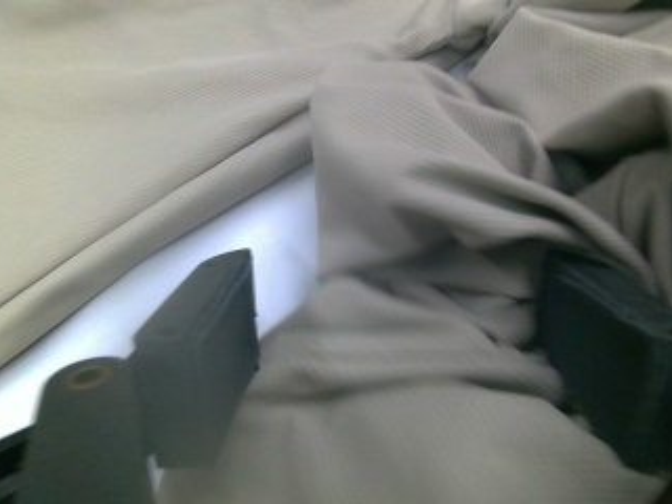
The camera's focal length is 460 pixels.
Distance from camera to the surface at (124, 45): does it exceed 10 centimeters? yes
